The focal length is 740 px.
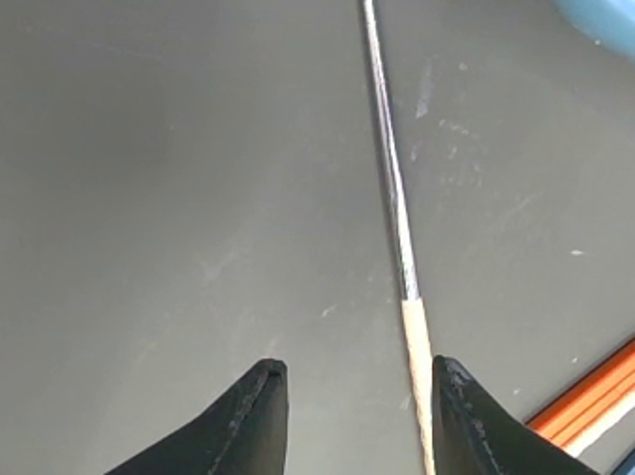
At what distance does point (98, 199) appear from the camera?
193 mm

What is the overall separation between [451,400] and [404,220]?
10.4 centimetres

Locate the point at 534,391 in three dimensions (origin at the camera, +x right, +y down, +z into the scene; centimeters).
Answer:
(7.5, 5.3, 24.6)

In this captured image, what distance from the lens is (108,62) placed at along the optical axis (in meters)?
0.182

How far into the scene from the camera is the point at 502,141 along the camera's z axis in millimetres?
213

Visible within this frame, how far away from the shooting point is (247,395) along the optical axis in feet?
0.392

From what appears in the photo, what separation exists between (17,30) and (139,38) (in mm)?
27

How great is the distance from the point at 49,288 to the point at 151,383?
0.040 m

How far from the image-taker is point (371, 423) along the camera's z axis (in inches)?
9.26

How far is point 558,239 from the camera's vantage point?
228 mm

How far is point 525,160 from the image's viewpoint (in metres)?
0.217

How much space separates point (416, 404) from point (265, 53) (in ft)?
0.393

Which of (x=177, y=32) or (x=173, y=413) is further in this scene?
(x=173, y=413)

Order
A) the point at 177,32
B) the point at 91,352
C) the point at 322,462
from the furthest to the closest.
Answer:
the point at 322,462, the point at 91,352, the point at 177,32

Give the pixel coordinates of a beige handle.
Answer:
(418, 361)

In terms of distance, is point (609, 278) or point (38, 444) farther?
point (609, 278)

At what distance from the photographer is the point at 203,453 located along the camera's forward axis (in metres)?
0.093

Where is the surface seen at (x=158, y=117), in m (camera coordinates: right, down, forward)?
(-0.040, -0.030, 0.189)
